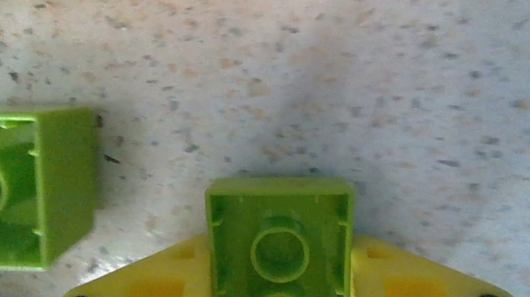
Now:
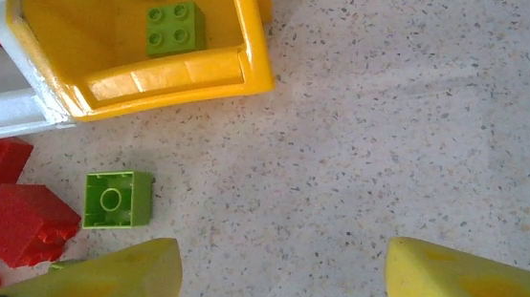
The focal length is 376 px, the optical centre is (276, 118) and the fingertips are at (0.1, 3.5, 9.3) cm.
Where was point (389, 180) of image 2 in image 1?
out of view
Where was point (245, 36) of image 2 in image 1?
out of view
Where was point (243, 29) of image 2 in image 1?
out of view
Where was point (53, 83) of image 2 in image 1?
out of view
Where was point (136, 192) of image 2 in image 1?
[51, 163]
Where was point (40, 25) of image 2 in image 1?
out of view
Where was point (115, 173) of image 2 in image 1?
out of view
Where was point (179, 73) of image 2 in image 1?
out of view
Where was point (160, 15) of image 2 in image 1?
out of view
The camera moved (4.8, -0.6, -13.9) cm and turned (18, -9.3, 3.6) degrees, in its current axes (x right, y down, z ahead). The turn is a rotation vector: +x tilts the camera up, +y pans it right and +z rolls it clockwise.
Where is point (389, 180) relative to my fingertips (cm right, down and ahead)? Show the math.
Match in image 1: out of view, so can't triangulate
Depth by eye: about 20.9 cm
Right of the camera = (x - centre x) * depth / focal length = (389 - 276) * 20.9 / 376 = 6.3 cm
Down from the camera = (y - centre y) * depth / focal length = (180 - 118) * 20.9 / 376 = 3.4 cm
From the fingertips = (right, down, depth) - fingertips = (6.3, 3.4, 20.9) - (0.1, 3.5, 9.3) = (6.2, -0.1, 11.6) cm
Between the fingers? no
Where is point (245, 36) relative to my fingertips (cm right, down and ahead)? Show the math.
Match in image 1: out of view, so can't triangulate
Depth by eye: about 18.2 cm
Right of the camera = (x - centre x) * depth / focal length = (245 - 276) * 18.2 / 376 = -1.5 cm
Down from the camera = (y - centre y) * depth / focal length = (36 - 118) * 18.2 / 376 = -4.0 cm
From the fingertips = (right, down, depth) - fingertips = (-1.5, -4.0, 18.2) - (0.1, 3.5, 9.3) = (-1.6, -7.5, 8.9) cm
Between the fingers? no
